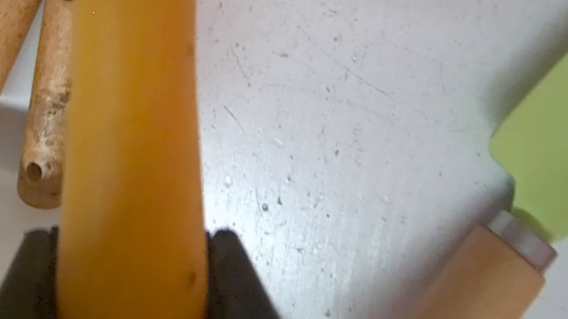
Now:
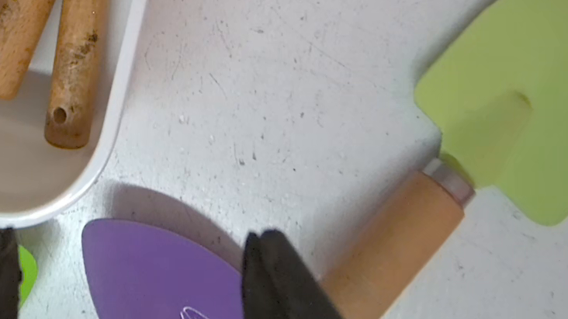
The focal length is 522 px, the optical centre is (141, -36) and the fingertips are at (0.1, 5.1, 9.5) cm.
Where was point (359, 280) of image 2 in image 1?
out of view
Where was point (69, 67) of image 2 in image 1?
[46, 117]
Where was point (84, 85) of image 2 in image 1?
[62, 139]
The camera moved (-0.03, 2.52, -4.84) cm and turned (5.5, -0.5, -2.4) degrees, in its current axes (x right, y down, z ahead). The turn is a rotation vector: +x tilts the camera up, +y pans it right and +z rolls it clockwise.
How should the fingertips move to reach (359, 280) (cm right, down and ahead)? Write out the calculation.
Same point in image 1: out of view, so can't triangulate
Estimated depth ≈ 21.5 cm
Right of the camera ≈ 9.0 cm
Down from the camera ≈ 12.2 cm
From the fingertips = (right, down, depth) − fingertips = (9.0, 12.2, 21.5) − (0.1, 5.1, 9.5) = (8.9, 7.1, 12.0) cm
Between the fingers? no
